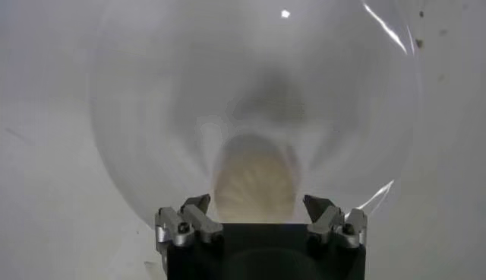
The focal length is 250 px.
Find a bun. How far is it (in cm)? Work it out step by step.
Pixel: (254, 186)
Edges: (215, 187), (295, 187)
Apparent size = 295 - 215 = 80 px
Real size ≈ 8.4 cm
Depth = focal length × real size / apparent size = 250 × 8.4 / 80 = 26.2 cm
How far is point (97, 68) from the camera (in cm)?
22.8
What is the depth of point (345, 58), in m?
0.254
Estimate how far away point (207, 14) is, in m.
0.240
